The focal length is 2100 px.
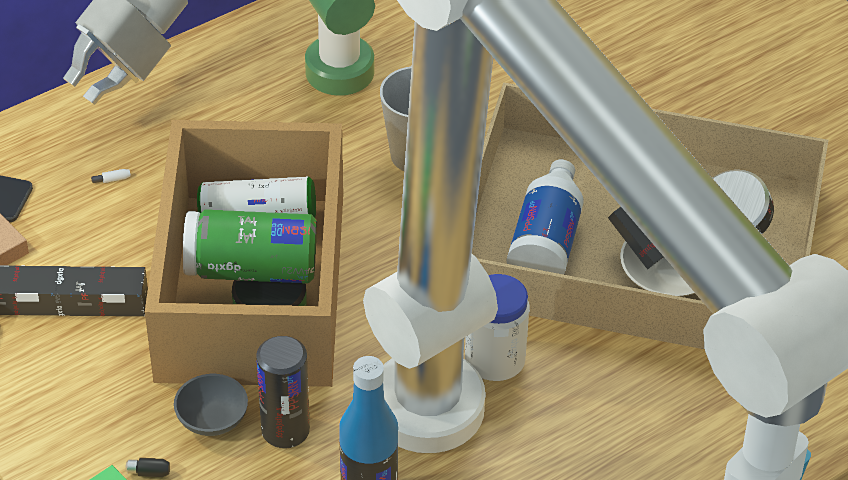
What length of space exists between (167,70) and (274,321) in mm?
557

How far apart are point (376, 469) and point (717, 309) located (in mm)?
548

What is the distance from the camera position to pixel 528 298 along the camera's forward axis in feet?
7.904

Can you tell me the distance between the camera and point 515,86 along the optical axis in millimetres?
2586

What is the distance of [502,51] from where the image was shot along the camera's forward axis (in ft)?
5.862

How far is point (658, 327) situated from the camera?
239.1 centimetres

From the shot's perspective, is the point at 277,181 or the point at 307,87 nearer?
the point at 277,181

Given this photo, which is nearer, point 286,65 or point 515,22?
point 515,22

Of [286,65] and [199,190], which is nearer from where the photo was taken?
[199,190]

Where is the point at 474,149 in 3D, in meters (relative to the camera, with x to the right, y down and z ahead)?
(0.048, -0.085, 1.986)

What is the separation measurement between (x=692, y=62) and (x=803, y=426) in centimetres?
60.2

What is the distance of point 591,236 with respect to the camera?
2513 millimetres

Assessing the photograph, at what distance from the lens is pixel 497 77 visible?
2.707 m

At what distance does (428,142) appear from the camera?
6.459ft

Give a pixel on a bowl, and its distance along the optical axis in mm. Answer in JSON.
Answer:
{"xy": [210, 404], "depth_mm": 2328}

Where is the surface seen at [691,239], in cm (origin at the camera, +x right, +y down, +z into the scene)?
(21.8, 0.0, 171.3)

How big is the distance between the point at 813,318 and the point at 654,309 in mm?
700

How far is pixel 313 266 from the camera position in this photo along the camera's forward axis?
2364mm
